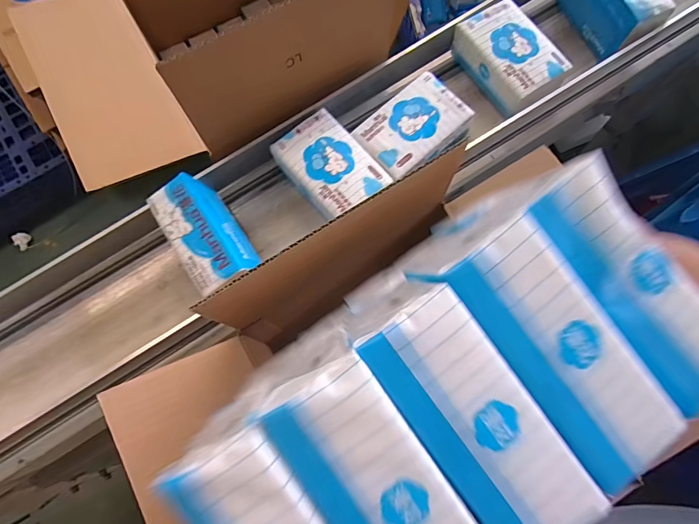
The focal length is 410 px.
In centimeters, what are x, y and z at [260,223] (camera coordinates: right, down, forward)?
(-11.9, -5.2, 55.1)

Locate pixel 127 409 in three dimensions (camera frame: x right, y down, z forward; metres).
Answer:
(-0.194, 0.128, 0.364)

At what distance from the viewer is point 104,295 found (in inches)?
19.86

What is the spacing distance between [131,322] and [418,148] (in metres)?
0.406

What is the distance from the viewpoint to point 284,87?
1.613ft

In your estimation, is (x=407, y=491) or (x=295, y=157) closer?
(x=407, y=491)

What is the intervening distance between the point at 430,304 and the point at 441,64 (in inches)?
20.14

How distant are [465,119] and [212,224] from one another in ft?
1.086

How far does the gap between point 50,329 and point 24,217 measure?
1.034 metres

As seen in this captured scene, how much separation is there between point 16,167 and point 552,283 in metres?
1.518

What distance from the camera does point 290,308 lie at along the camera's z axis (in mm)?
481

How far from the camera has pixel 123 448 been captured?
1.134 feet

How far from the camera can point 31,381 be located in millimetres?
502

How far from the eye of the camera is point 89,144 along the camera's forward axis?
49.5cm

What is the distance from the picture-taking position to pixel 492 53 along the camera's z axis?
524 mm

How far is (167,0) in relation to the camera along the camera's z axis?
2.182 feet

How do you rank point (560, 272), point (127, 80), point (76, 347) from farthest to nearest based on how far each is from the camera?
point (127, 80), point (76, 347), point (560, 272)

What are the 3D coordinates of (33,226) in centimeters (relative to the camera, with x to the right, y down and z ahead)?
(-98.7, -11.3, 129.5)

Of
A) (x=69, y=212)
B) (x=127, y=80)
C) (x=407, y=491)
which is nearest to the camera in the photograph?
(x=407, y=491)

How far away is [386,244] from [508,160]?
218 millimetres

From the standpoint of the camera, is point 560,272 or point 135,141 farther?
point 135,141

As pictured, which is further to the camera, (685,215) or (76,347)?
(685,215)

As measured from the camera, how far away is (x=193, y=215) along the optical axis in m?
0.446
